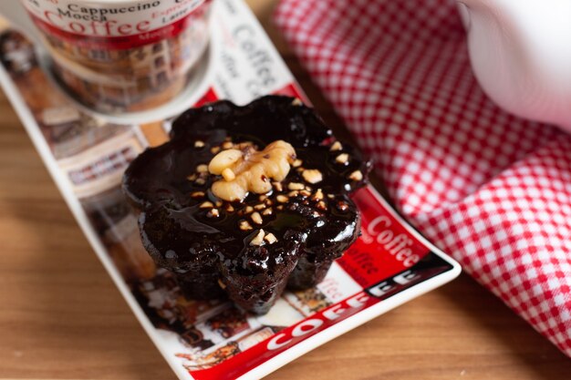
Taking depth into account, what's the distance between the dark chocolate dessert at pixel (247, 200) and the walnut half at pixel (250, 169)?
about 0.010 m
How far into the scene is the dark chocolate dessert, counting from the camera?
about 0.375 m
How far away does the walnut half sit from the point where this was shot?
about 0.377 m
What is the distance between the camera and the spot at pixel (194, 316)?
about 0.394 m
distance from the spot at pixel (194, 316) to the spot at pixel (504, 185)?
about 0.120 m
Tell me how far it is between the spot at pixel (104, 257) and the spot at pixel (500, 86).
about 0.151 m
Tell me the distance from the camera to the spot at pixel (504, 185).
about 0.416 m
